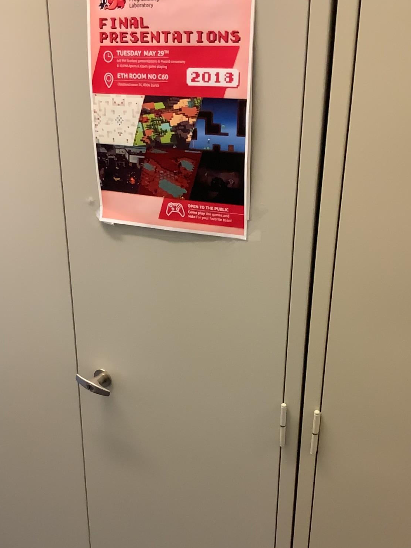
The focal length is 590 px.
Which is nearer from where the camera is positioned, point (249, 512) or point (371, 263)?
point (371, 263)

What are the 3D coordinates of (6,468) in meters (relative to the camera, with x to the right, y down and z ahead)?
(-0.51, 0.49, 1.50)

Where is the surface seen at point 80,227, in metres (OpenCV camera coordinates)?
(-0.24, -0.09, 1.17)

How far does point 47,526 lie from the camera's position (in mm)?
1492

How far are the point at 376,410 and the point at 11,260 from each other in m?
0.80

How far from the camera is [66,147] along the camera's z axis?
1.13m

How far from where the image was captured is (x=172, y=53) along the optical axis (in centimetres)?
97

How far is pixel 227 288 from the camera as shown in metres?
1.06

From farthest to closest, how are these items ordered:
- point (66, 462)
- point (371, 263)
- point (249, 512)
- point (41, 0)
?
1. point (66, 462)
2. point (249, 512)
3. point (41, 0)
4. point (371, 263)

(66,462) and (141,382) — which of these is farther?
(66,462)

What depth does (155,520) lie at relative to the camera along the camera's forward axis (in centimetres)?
131

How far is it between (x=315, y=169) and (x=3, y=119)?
630 millimetres

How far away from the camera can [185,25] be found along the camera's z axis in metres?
0.95

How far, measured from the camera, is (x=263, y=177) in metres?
0.97

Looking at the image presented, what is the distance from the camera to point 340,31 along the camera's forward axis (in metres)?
0.86

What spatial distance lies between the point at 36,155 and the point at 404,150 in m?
0.69

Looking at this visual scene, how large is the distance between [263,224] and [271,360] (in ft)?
0.82

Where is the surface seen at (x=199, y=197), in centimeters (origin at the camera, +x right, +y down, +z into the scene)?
(-1, -13, 103)

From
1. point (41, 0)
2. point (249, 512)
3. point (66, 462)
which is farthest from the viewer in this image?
point (66, 462)

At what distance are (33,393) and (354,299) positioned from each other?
795 mm

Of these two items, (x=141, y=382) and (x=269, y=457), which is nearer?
(x=269, y=457)

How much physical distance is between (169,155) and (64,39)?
0.28 m

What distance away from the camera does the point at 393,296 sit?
0.93 meters
